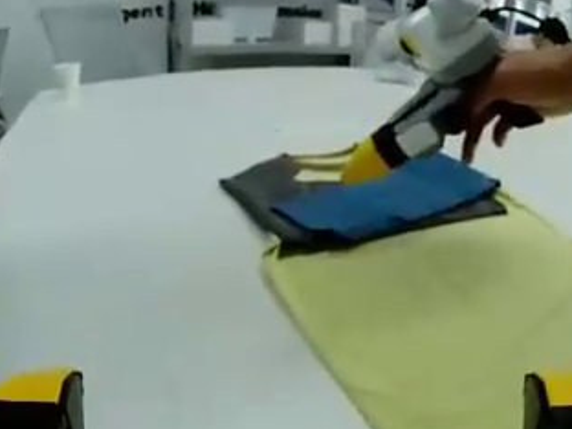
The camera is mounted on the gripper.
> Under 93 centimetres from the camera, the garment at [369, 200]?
yep
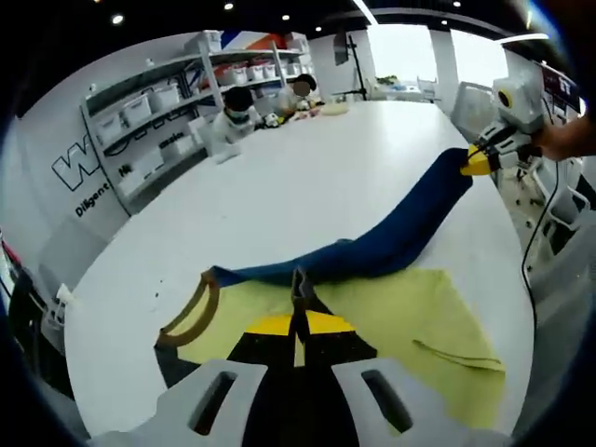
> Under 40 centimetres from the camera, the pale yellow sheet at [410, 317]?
yep
